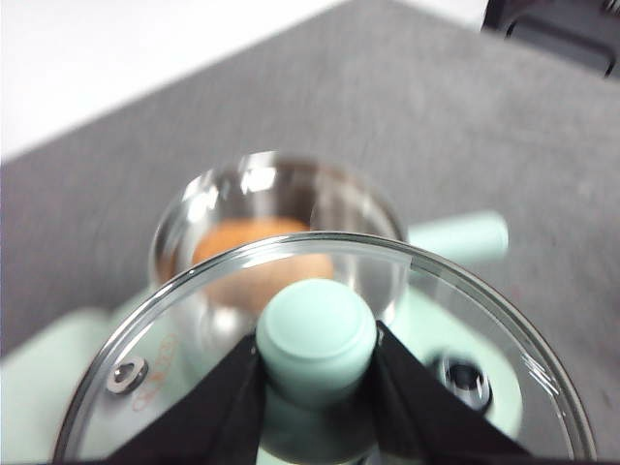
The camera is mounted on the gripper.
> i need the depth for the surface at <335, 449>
0.110 metres
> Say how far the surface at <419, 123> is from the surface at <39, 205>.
0.470 metres
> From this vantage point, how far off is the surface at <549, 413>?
0.138 metres
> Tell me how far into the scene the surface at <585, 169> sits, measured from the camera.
0.547 metres
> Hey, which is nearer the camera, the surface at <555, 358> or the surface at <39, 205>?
the surface at <555, 358>
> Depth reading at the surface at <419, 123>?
0.598 metres
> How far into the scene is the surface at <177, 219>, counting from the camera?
0.279 metres
